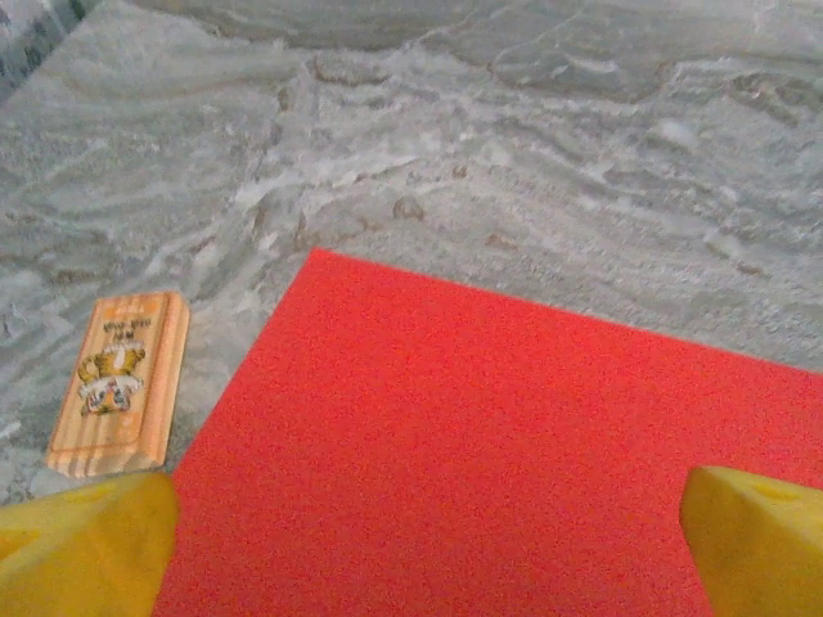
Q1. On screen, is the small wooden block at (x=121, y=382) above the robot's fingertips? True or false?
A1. True.

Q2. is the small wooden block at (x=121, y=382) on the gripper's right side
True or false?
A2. False

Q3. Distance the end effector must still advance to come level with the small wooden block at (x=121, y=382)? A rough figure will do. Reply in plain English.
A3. Depth-wise, along the approach, the small wooden block at (x=121, y=382) lies in front of the fingers by 6 centimeters.

